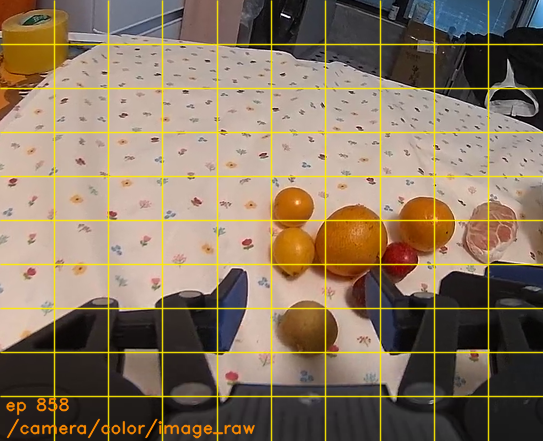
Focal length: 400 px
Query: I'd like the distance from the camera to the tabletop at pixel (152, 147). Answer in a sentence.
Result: It's about 290 millimetres away.
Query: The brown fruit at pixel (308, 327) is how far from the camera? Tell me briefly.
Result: About 185 millimetres from the camera.
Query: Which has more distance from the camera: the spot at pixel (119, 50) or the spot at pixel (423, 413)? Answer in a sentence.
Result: The spot at pixel (119, 50) is the farther one.
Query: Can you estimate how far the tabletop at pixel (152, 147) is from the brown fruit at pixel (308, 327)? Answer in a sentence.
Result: It's about 184 millimetres.
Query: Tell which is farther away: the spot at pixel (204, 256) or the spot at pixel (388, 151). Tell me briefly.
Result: The spot at pixel (388, 151).
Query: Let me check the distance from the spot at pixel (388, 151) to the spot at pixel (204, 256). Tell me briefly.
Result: Looks like 201 millimetres.
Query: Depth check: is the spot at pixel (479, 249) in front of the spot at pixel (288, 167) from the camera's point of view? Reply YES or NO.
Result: YES
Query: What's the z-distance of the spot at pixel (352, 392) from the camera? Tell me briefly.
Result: Maybe 62 millimetres.
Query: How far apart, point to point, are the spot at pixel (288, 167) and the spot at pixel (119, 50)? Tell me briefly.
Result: About 264 millimetres, straight-line.
